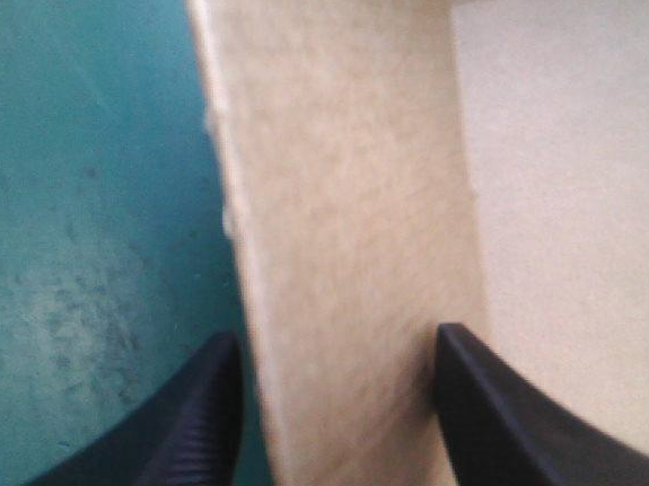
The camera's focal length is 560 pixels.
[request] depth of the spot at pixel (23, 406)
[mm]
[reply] 186
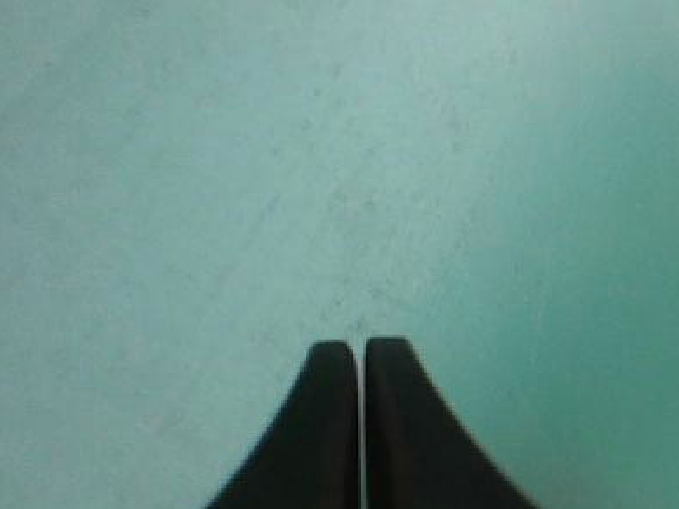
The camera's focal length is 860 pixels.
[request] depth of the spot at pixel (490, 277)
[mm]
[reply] 334
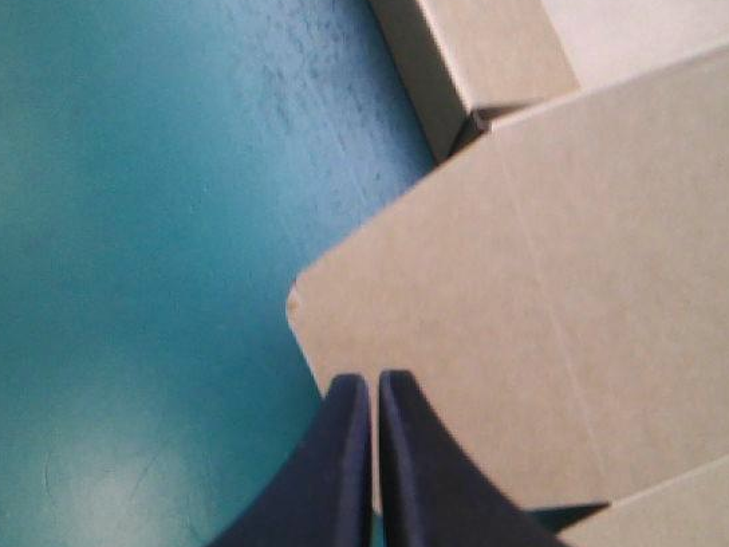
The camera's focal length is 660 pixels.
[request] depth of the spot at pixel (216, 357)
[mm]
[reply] 324
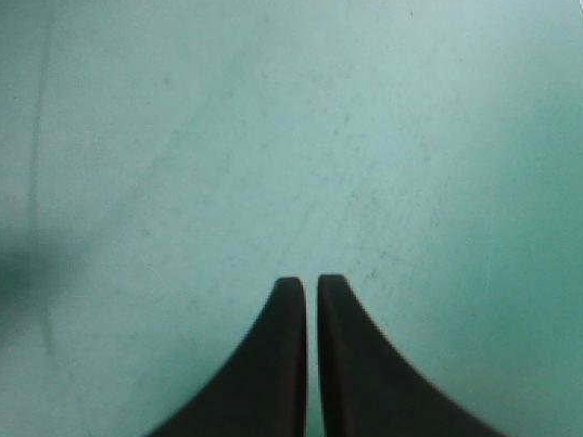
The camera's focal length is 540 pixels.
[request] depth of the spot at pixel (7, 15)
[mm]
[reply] 142
